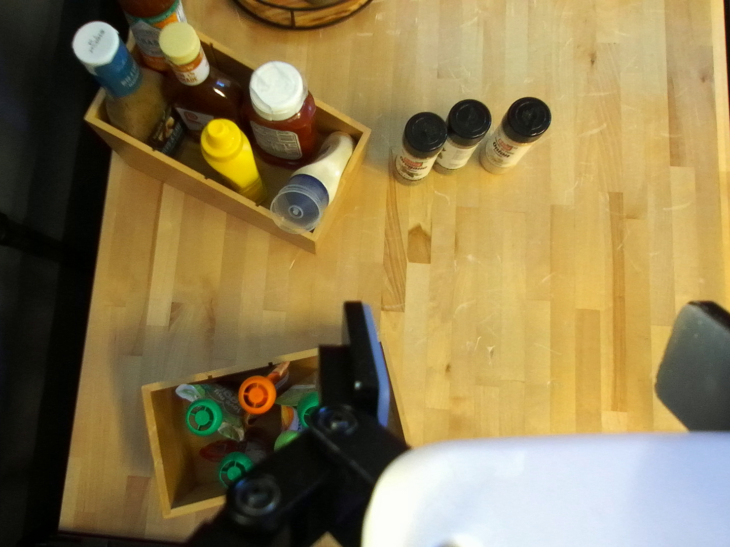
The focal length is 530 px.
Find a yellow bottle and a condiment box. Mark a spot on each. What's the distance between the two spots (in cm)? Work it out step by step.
Yellow bottle: at (227, 152), depth ~ 52.3 cm
Condiment box: at (184, 171), depth ~ 57.2 cm
Offset in the image plane ~ 5.4 cm
Depth offset = 57.2 - 52.3 = 4.9 cm
Total distance = sqrt(offset in the image plane**2 + depth offset**2) = sqrt(5.4**2 + 4.9**2) = 7.3 cm
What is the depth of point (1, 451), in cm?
74.1
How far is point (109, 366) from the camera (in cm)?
64.1
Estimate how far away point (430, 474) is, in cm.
7.7
